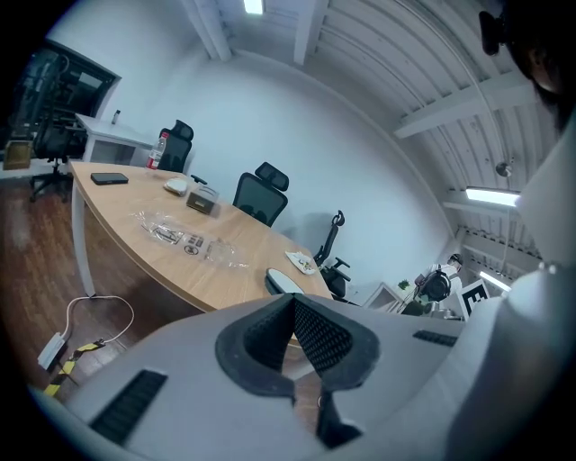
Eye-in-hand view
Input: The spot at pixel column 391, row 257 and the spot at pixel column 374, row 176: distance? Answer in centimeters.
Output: Just about 145.0 centimeters.
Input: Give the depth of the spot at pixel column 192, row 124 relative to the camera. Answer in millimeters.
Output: The depth is 1382 millimeters.
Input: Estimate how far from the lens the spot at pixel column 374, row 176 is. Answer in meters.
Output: The camera is 1.751 meters from the spot at pixel column 374, row 176.
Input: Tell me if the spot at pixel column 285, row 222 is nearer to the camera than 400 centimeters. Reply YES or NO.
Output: YES
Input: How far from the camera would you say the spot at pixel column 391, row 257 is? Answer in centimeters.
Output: Around 212.6 centimeters.
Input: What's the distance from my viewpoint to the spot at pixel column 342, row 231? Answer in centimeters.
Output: The camera is 192.9 centimeters from the spot at pixel column 342, row 231.
